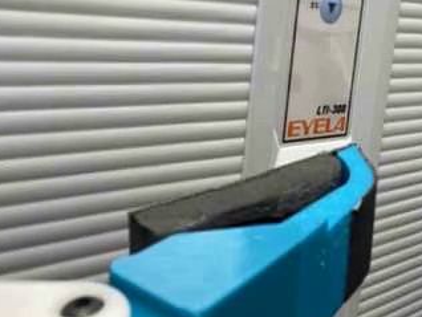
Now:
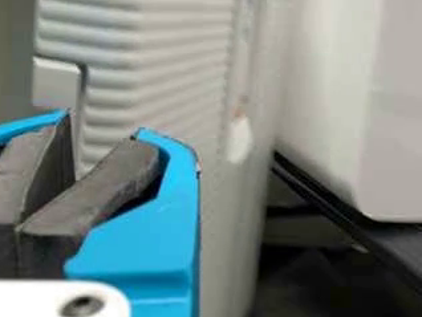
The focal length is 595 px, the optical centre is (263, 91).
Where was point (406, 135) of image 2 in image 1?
out of view
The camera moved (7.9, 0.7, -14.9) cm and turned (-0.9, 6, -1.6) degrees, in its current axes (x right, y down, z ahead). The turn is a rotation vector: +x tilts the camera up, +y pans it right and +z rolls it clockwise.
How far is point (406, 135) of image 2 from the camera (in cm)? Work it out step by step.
In image 1: out of view, so can't triangulate
Depth by eye ≈ 45.5 cm
